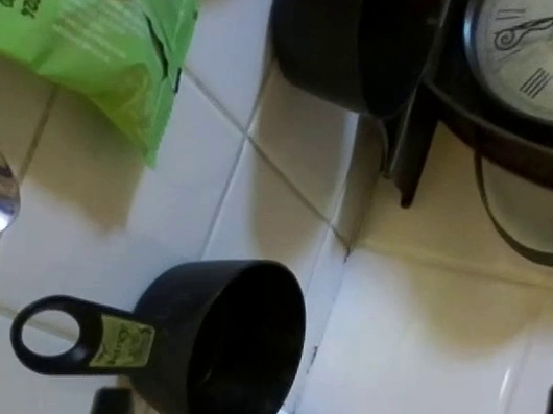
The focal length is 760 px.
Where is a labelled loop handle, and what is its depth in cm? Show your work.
Pixel: (116, 340)
Opposite edges: (83, 300), (83, 374)
Size in the image = 374 − 300 = 74 px
Actual size ≈ 2.3 cm
Depth = focal length × actual size ÷ size in the image = 760 × 2.3 ÷ 74 = 23.6 cm
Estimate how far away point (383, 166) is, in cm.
41.1
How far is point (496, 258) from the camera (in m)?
0.423
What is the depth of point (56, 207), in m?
0.257
